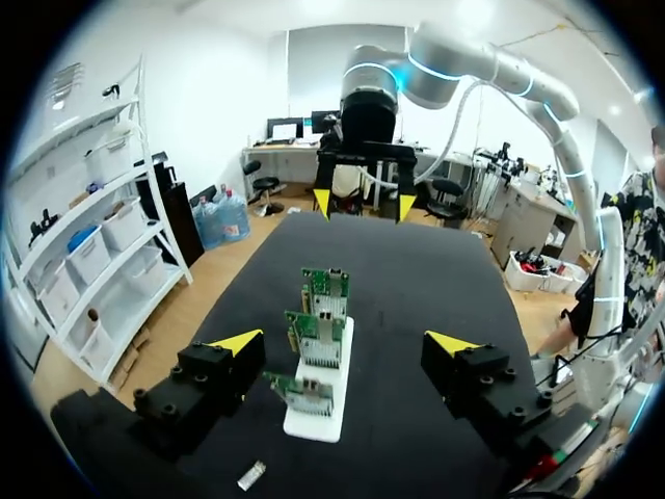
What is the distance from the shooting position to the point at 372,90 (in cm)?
23.0

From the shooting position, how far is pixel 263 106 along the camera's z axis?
2.487 meters

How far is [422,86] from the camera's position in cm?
26.2

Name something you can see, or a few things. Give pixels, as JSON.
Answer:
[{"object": "optical module", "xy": [253, 475]}]

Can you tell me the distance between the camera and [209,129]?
1.748 m

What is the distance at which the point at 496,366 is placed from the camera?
6.1cm

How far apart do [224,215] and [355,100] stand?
1929 millimetres

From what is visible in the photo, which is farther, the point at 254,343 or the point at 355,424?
the point at 355,424

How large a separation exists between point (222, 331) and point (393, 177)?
2482 mm

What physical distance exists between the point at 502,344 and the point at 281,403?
1.405 ft

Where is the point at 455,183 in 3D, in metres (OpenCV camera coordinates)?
(1.079, -0.675, 1.813)

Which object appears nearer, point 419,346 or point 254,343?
point 254,343

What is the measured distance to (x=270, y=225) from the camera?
2.216m

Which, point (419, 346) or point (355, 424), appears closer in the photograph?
point (355, 424)

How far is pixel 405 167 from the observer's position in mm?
268

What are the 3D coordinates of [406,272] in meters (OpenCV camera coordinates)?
(0.155, 0.045, 0.512)

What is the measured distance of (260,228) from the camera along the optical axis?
215.6 centimetres

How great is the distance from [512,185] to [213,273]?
2.749m
